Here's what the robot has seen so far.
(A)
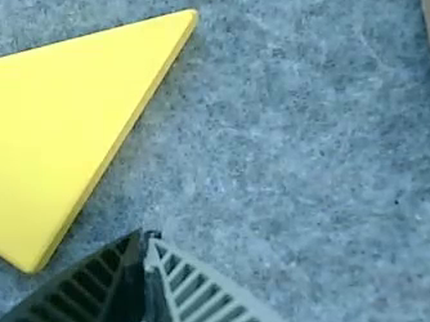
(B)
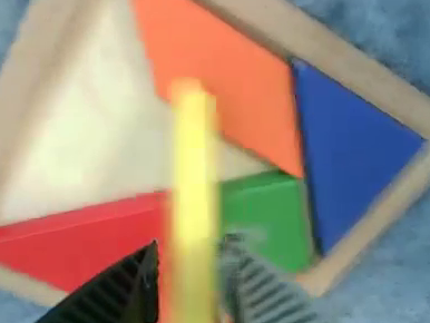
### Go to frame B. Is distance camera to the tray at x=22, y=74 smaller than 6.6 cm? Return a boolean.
False

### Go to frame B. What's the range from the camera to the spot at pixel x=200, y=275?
The depth is 12.4 cm.

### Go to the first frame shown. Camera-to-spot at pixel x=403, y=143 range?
It's roughly 12.8 cm from the lens.

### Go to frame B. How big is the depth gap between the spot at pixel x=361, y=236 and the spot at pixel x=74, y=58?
The spot at pixel x=361, y=236 is farther by 2.8 cm.

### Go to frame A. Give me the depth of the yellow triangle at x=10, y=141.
I'd say 12.0 cm.

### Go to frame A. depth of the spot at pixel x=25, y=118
Approximately 12.1 cm.

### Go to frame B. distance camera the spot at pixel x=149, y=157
Somewhere near 15.0 cm.

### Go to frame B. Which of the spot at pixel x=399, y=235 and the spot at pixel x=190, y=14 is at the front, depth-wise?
Should be the spot at pixel x=190, y=14.

